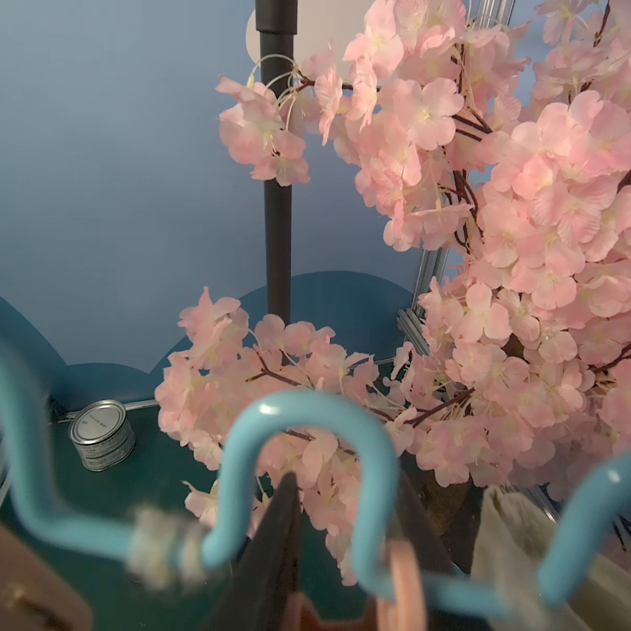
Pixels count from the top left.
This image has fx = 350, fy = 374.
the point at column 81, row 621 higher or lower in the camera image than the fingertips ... Lower.
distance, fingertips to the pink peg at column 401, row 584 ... 34 millimeters.
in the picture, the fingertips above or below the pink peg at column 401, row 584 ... Above.
